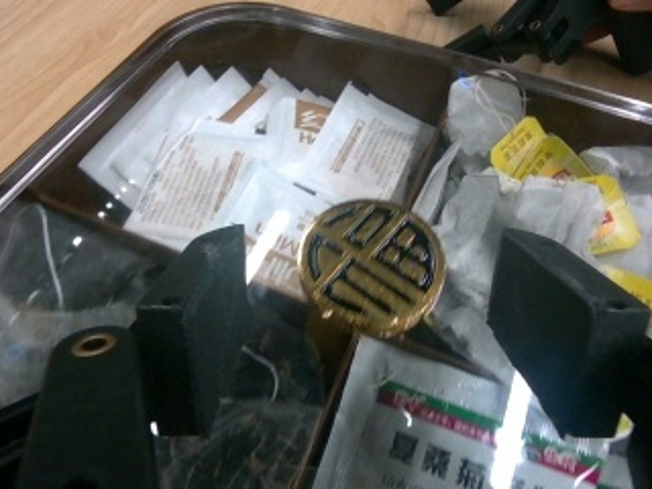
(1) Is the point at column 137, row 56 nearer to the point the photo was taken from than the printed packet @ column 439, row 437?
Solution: no
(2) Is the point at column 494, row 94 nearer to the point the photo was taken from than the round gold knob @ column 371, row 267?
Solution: no
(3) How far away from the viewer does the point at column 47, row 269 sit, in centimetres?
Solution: 14.1 centimetres or so.
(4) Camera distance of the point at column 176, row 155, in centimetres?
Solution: The camera is 18.8 centimetres from the point at column 176, row 155.
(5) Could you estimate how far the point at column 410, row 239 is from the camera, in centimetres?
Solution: Roughly 10.0 centimetres from the viewpoint.
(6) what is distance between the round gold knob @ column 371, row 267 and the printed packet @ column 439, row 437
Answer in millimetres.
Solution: Around 54 millimetres, point to point.
